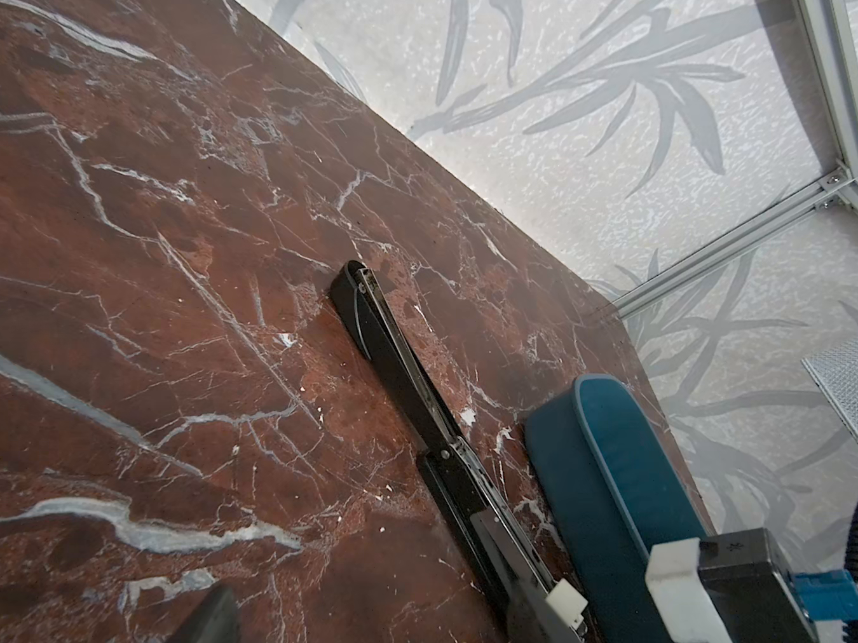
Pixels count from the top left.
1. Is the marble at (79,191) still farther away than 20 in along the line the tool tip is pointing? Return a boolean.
False
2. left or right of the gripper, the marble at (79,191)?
Left.
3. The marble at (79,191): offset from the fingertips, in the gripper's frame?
Left: 6.0 in, up: 2.4 in, forward: 7.2 in.
